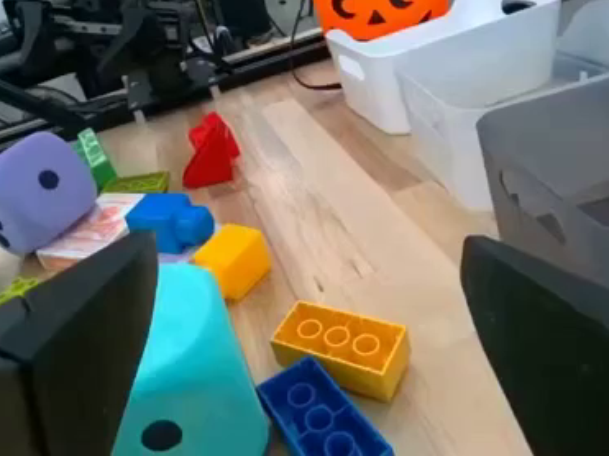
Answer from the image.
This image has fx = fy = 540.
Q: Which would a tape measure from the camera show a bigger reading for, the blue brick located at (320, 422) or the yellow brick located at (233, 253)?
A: the yellow brick
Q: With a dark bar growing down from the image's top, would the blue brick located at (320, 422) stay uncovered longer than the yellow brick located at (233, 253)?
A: yes
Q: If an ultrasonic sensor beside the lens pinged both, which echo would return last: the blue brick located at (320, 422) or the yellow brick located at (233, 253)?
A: the yellow brick
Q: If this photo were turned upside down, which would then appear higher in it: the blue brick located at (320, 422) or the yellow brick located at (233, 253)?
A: the blue brick
